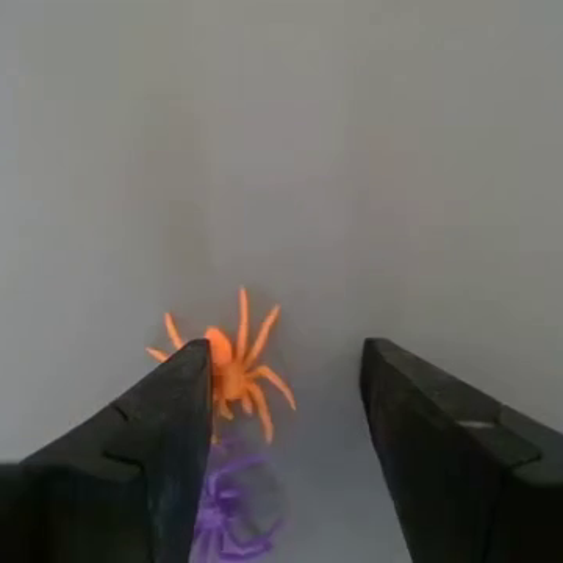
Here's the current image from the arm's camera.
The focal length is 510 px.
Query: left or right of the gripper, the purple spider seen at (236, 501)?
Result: Left
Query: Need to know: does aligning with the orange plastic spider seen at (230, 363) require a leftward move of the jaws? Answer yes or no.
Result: Yes
